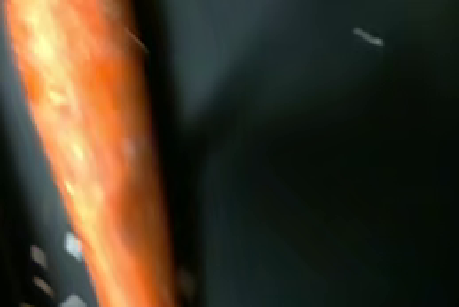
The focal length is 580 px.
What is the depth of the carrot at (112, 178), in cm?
14.8
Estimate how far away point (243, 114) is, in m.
0.154
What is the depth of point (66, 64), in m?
0.136
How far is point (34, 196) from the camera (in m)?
0.159
